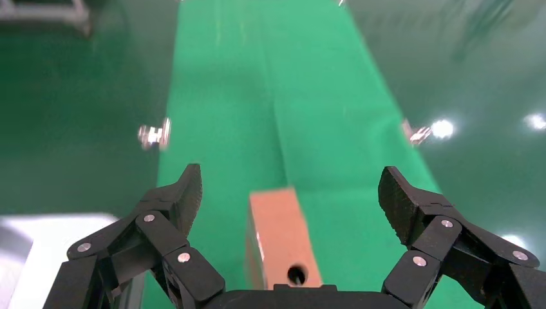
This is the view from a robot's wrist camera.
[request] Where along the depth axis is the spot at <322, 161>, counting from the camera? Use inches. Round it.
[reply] 26 in
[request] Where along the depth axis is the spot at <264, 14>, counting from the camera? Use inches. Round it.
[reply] 41 in
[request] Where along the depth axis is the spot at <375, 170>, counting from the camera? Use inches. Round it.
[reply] 26 in
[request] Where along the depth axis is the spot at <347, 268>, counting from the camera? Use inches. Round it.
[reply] 21 in
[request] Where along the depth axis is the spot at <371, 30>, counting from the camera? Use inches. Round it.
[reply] 39 in
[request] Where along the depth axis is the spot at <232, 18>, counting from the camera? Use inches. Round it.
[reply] 40 in
